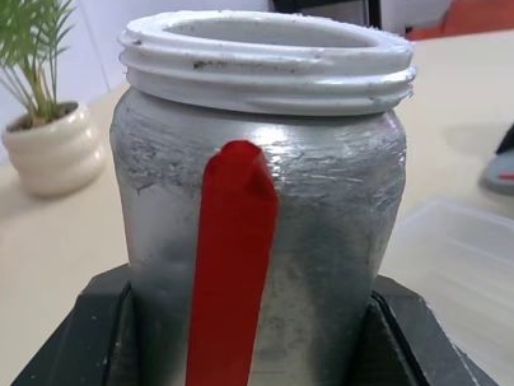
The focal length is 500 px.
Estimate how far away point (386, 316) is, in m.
0.076
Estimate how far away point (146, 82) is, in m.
0.066
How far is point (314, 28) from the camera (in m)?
0.083
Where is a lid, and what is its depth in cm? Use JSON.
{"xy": [237, 61], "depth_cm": 5.9}
